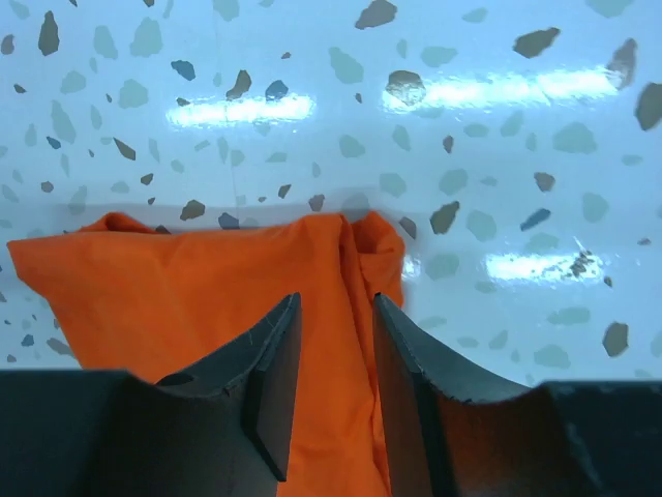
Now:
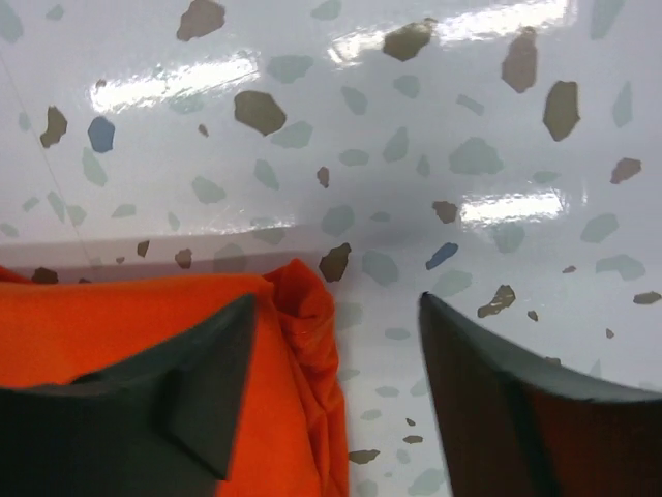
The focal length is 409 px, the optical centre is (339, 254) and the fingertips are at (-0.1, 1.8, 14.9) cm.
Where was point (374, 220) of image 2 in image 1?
[484, 183]
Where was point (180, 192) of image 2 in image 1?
[327, 146]
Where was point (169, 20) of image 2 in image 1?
[352, 13]
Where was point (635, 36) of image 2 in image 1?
out of view
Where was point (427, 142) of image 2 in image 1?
[537, 122]
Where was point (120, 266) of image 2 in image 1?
[260, 204]
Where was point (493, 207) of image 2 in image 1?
[585, 181]
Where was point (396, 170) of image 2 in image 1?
[509, 143]
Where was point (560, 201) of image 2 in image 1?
[642, 180]
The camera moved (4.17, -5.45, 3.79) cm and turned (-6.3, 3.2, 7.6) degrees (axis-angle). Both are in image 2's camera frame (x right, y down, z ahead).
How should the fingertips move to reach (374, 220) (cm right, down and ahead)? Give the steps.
Same point in image 1: (484, 183)
Lens distortion: small
Without the rotation = (484, 183) rotated by (6.3, -3.2, -7.6) degrees = (449, 120)
Disparity in y = 120 − 220 = -100 px
Pixels from centre = 120 − 254 = -134 px
Depth = (focal length × move down − pixels from centre × move ahead) ÷ disparity = (409 × (-5.45) − (-134) × 3.79) ÷ (-100) = (-2229.05 − (-507.86)) ÷ (-100) = -1721.19 ÷ (-100) = 17.2 cm
Right of the camera = (x − centre x) × depth ÷ focal length = (374 − 339) × 17.2 ÷ 409 = 1.5 cm
Down from the camera = (y − centre y) × depth ÷ focal length = (220 − 254) × 17.2 ÷ 409 = -1.4 cm
From the fingertips = (right, down, depth) − fingertips = (1.5, -1.4, 17.2) − (-0.1, 1.8, 14.9) = (1.6, -3.2, 2.3) cm
If I closed now, would that point be between the fingertips? no
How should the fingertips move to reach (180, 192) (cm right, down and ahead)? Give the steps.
Same point in image 1: (327, 146)
Lens distortion: small
Without the rotation = (327, 146) rotated by (6.3, -3.2, -7.6) degrees = (285, 100)
Disparity in x = 285 − 180 = 105 px
Pixels from centre = 285 − 339 = -54 px
Depth = (focal length × move right − pixels from centre × move ahead) ÷ disparity = (409 × 4.17 − (-54) × 3.79) ÷ 105 = (1705.53 − (-204.66)) ÷ 105 = 1910.19 ÷ 105 = 18.2 cm
Right of the camera = (x − centre x) × depth ÷ focal length = (180 − 339) × 18.2 ÷ 409 = -7.1 cm
Down from the camera = (y − centre y) × depth ÷ focal length = (192 − 254) × 18.2 ÷ 409 = -2.8 cm
From the fingertips = (right, down, depth) − fingertips = (-7.1, -2.8, 18.2) − (-0.1, 1.8, 14.9) = (-7.0, -4.6, 3.3) cm
If I closed now, would that point be between the fingertips? no
